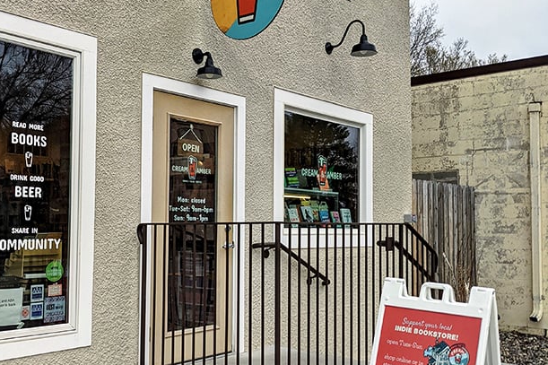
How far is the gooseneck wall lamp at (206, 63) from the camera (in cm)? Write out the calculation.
Opposite edges: (201, 49), (201, 79)
True size: about 21.8 cm
Size in the image = 79 - 49 = 30 px
Focal length: about 650 px
Distance = focal length * true size / size in the image = 650 * 21.8 / 30 = 472.3 cm
